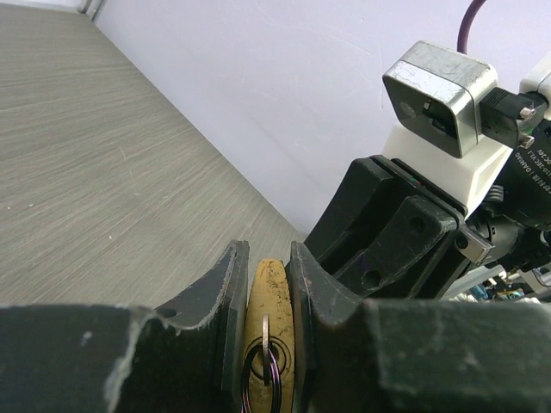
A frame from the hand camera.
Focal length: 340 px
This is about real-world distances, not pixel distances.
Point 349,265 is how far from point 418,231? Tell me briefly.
Straight-line distance, point 418,231 to point 349,265: 37 millimeters.
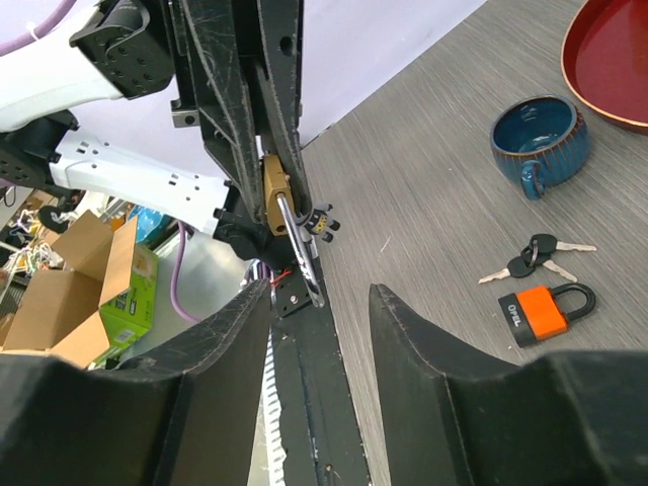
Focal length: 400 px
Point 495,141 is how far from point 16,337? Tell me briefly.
Straight-line distance, point 16,337 to point 495,141: 865 millimeters.
